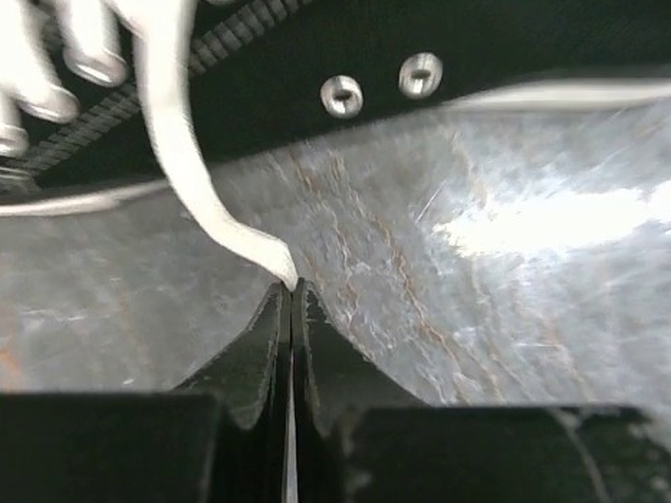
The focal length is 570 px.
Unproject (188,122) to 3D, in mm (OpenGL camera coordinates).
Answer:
(-34, 30, -128)

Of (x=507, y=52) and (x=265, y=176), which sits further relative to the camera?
(x=265, y=176)

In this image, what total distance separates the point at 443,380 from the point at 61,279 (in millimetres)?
128

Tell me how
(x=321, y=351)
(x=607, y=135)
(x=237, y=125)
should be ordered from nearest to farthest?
(x=321, y=351) < (x=237, y=125) < (x=607, y=135)

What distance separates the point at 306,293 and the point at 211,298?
0.053 metres

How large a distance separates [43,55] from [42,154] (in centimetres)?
2.8

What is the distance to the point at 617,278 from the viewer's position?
0.553ft

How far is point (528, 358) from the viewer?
0.582ft

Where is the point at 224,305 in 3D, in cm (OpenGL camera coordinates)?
(-3.6, -1.7, -18.0)

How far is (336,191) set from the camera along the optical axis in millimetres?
167

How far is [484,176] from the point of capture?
6.43 inches

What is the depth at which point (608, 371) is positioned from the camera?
6.95 inches

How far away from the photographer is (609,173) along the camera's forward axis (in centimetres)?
16.1

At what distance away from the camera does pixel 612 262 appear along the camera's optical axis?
0.550 ft

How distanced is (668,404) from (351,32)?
148 mm

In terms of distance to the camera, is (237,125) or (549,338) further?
(549,338)

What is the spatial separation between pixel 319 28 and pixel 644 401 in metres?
0.148

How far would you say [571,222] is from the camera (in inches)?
6.51

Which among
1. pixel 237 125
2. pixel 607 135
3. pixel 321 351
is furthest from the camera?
pixel 607 135

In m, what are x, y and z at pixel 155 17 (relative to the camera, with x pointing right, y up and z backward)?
(-0.035, 0.045, -0.104)

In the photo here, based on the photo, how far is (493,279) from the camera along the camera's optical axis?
17.1 cm

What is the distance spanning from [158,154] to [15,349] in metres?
0.107

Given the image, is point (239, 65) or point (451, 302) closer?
point (239, 65)
